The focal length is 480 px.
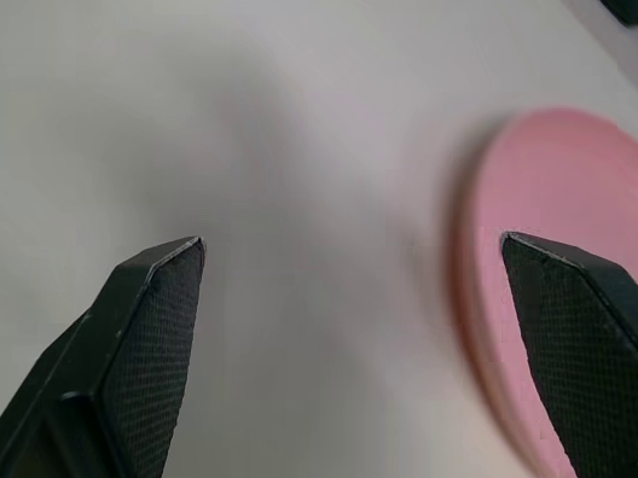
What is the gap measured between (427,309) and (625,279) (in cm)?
10.5

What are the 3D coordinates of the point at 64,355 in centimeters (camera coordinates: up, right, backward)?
(-1.5, -3.3, -6.1)

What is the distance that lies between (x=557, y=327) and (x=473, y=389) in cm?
9.8

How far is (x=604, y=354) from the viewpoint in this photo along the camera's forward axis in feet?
0.227

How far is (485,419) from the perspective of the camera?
169mm

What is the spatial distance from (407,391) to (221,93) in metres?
0.120

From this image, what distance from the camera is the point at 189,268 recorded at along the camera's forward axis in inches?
3.66

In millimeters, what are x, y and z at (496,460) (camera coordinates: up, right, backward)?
(-75, 60, -165)

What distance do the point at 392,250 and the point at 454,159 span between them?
0.064m

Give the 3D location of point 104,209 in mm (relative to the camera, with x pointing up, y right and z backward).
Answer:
(8, -59, -130)

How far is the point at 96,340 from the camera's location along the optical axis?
0.205ft

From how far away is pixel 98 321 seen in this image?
0.065 m

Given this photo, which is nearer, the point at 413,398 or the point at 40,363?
the point at 40,363

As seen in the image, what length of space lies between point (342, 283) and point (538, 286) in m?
0.080

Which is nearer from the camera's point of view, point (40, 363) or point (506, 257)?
point (40, 363)

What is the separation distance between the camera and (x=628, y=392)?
64 millimetres

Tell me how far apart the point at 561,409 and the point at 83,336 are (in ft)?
0.248

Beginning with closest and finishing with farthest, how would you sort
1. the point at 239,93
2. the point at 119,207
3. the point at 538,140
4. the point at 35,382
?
the point at 35,382, the point at 119,207, the point at 239,93, the point at 538,140

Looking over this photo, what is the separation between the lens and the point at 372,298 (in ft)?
0.544

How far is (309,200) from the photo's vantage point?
0.169 meters

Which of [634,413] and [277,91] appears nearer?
[634,413]

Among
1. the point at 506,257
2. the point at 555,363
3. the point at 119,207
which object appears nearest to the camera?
the point at 555,363

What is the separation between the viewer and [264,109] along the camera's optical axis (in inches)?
6.87
